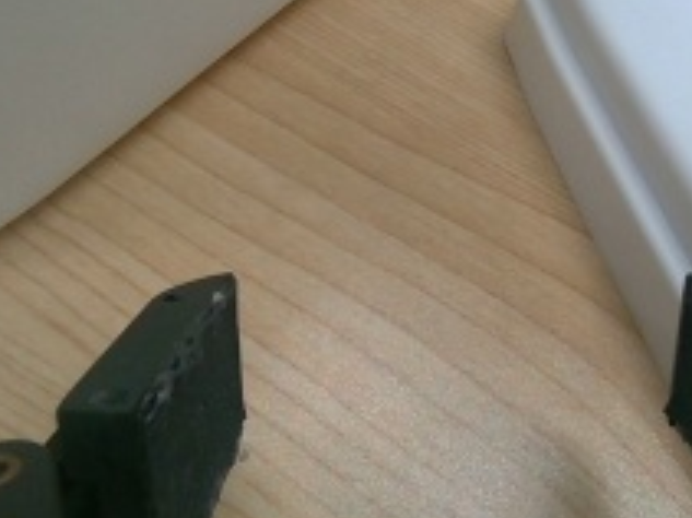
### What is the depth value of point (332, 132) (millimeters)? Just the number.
164

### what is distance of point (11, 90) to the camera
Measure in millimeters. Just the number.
125

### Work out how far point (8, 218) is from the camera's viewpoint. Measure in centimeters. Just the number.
14.2

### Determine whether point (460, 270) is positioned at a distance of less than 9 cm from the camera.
No

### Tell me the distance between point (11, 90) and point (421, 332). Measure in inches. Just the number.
3.3

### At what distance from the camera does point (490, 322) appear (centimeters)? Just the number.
13.7

